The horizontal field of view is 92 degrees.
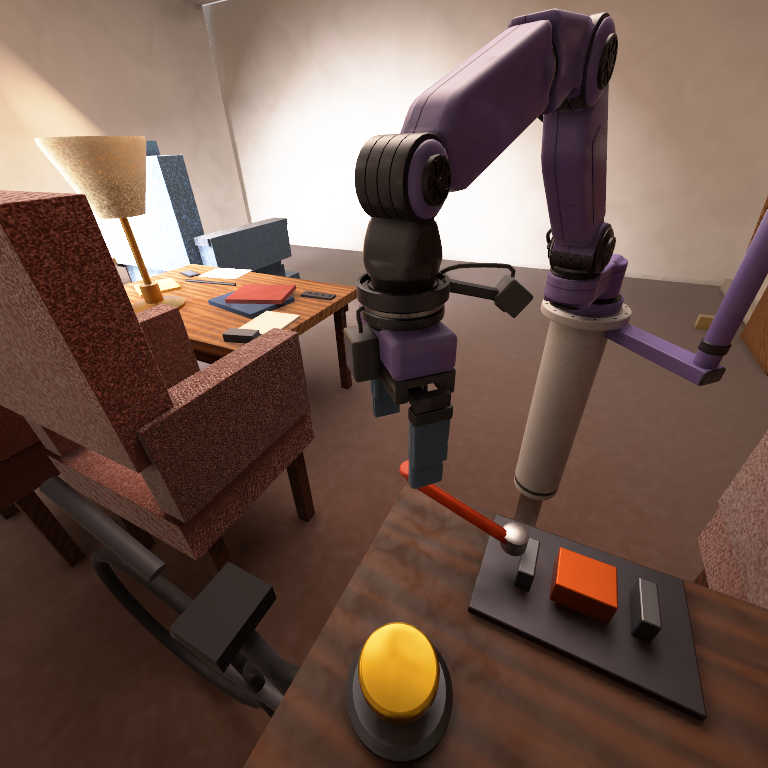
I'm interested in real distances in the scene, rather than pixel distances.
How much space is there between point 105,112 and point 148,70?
2.452 feet

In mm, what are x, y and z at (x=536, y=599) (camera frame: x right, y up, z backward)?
(174, -246, -424)

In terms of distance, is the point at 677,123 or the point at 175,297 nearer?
the point at 175,297

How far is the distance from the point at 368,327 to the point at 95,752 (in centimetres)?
137.5

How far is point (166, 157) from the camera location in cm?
222.5

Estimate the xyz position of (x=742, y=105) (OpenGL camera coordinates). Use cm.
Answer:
(288.7, 224.2, -298.9)

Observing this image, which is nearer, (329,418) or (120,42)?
(329,418)

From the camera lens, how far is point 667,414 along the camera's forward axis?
6.562 ft

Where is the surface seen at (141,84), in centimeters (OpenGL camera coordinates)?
(-261.6, 323.1, -400.4)

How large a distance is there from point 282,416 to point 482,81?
39.37 inches

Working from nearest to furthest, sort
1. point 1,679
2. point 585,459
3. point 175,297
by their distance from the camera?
point 1,679
point 585,459
point 175,297

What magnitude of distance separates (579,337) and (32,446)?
61.26 inches

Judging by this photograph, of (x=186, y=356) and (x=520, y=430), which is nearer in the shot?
(x=186, y=356)

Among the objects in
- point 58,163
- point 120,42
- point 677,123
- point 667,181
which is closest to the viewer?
point 58,163

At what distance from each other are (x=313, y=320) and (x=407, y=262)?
4.956 feet

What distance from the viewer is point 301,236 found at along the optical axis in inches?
216.44

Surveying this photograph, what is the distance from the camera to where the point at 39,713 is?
3.311ft

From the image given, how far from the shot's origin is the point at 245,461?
3.338 feet

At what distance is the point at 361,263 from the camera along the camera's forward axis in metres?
4.658

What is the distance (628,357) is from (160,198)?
10.578 feet

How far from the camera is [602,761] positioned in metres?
0.322

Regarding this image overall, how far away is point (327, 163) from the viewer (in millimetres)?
4764

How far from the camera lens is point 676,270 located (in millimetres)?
3712
